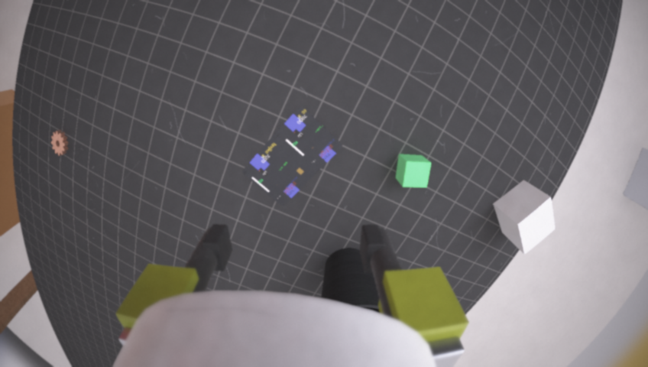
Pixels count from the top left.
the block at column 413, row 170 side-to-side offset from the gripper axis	Right: 9.6 centimetres
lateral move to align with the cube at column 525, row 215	Right: 22.9 centimetres
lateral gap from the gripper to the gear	Left: 31.2 centimetres
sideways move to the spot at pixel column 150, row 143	Left: 16.3 centimetres
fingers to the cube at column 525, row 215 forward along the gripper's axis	9.6 centimetres
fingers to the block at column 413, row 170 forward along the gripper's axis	12.1 centimetres
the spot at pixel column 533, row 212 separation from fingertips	26.0 centimetres
